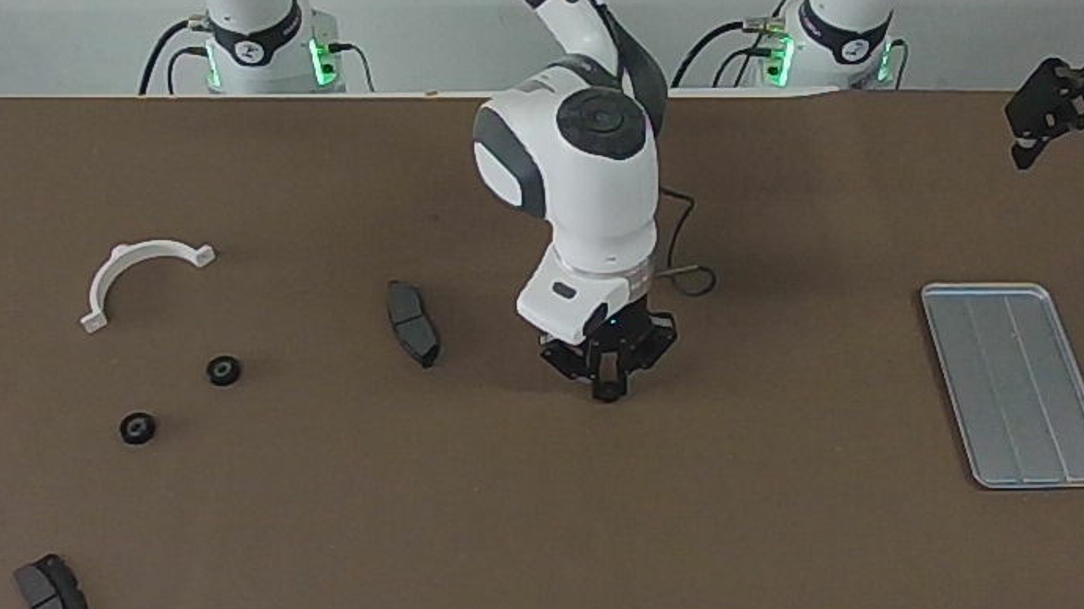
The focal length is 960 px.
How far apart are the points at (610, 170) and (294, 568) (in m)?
0.472
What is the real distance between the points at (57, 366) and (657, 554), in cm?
64.1
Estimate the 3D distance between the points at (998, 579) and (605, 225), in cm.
50.2
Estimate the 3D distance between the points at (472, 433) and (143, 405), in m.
0.332
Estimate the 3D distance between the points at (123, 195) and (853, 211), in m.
0.861
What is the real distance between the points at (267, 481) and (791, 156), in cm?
71.7
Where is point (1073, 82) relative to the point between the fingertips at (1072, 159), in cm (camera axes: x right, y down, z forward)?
-4.5, -4.3, -8.7
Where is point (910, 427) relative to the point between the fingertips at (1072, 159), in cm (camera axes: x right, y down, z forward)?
-5.3, 24.5, 20.8
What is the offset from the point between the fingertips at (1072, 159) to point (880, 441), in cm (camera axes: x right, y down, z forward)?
-8.5, 25.8, 20.2
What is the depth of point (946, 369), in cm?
100.8
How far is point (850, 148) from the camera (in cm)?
119.8
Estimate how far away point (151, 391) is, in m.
0.983
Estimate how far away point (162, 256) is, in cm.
107.6
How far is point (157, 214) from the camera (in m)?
1.116
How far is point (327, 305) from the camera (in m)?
1.050
